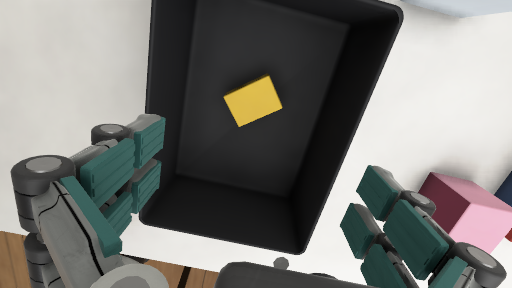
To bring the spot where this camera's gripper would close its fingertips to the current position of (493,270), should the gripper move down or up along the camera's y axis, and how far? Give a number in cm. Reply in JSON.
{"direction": "down", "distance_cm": 2.2}

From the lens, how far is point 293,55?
342mm

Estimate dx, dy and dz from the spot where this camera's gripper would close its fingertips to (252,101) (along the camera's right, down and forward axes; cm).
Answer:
(-0.7, -7.9, 19.0)

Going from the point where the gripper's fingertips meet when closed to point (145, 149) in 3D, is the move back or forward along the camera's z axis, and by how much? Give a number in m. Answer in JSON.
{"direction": "back", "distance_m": 0.032}

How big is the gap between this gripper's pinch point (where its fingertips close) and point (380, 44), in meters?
0.187

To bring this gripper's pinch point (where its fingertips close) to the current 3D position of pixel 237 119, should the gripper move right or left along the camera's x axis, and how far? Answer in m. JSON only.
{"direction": "left", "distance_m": 0.029}

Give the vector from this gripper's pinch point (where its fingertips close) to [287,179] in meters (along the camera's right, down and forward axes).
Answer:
(0.052, 0.042, 0.271)

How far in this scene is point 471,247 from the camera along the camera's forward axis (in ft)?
0.285

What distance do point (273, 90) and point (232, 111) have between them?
0.065m

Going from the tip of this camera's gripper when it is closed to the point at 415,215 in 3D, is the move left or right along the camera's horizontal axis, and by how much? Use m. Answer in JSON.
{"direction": "right", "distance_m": 0.065}

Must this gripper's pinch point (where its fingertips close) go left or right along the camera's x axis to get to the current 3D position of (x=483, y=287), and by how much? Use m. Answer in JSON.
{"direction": "right", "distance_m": 0.072}

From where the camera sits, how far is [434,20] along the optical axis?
12.80 inches

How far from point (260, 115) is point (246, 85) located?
4.6cm

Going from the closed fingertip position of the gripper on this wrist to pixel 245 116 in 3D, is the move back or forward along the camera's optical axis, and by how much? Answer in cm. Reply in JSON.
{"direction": "forward", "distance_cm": 19.8}

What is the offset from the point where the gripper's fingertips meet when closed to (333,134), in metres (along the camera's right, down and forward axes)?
(0.094, -0.031, 0.153)

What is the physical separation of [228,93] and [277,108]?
0.072 m

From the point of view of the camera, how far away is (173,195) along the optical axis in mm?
366

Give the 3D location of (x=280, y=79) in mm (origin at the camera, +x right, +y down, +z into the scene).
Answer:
(36, -95, 355)

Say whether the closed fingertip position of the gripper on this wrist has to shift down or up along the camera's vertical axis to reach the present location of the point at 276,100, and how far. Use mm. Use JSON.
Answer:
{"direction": "up", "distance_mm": 80}

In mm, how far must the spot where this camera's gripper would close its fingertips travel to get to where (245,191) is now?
281
